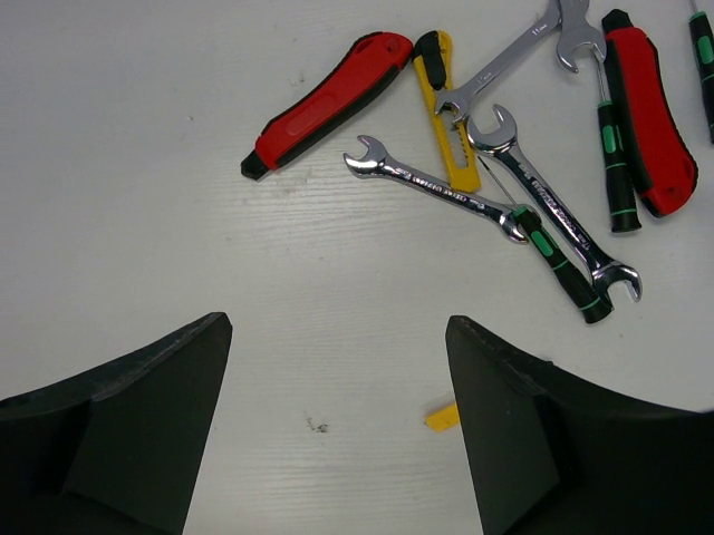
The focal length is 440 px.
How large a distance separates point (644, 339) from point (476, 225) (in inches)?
5.76

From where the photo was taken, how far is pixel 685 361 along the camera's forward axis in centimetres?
31.1

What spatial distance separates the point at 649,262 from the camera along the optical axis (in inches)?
12.47

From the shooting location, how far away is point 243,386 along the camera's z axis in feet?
1.11

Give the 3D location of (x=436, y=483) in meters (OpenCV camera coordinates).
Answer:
(0.062, 0.154, 0.321)

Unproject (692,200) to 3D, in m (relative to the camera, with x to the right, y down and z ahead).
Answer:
(0.250, -0.055, 0.316)

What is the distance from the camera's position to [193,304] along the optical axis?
34.4cm

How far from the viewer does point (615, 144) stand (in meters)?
0.31

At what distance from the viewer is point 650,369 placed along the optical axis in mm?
313

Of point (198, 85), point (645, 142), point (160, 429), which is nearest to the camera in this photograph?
point (160, 429)

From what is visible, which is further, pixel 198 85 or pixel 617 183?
pixel 198 85

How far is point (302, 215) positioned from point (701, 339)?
1.005ft

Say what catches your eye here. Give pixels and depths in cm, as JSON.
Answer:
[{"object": "yellow cutter", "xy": [446, 110], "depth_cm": 33.1}]

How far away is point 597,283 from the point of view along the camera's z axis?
31.5cm

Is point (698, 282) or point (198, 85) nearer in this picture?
point (698, 282)

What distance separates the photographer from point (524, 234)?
12.67 inches

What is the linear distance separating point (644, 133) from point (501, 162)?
0.10 metres

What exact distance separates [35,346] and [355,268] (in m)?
0.27
